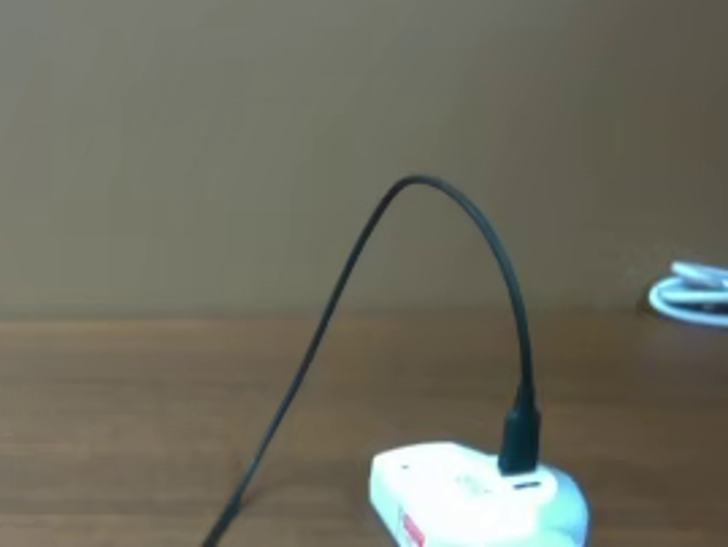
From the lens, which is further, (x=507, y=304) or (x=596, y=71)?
(x=507, y=304)

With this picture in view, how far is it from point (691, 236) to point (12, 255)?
18.73 inches

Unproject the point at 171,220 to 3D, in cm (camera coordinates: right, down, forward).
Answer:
(-13.3, -3.6, 59.5)

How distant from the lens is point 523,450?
359 millimetres

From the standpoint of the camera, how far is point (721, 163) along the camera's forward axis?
64.5 centimetres

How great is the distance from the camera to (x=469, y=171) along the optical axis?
618mm

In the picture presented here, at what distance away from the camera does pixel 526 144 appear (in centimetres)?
61.7

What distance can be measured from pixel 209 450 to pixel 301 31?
27.1 cm

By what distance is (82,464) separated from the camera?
1.431 feet

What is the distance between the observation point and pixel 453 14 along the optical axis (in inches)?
22.71

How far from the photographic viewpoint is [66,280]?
0.598 metres

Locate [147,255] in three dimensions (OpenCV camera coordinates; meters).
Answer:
(-0.152, -0.012, 0.601)

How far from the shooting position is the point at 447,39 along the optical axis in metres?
0.582

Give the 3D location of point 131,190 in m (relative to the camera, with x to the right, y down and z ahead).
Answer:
(-0.158, -0.056, 0.583)

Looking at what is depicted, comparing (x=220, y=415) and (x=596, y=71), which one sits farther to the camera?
(x=596, y=71)

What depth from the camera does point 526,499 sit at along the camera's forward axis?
33.9 cm

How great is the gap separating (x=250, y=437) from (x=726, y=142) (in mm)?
385

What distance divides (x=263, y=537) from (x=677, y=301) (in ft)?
1.253

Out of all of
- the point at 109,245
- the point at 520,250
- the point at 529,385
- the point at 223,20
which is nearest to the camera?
the point at 529,385

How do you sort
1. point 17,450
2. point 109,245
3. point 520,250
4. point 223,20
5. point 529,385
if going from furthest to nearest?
point 520,250 > point 109,245 > point 223,20 > point 17,450 > point 529,385

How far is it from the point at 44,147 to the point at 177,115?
0.298 feet

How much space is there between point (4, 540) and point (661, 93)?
0.490 metres

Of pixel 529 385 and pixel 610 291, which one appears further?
pixel 610 291
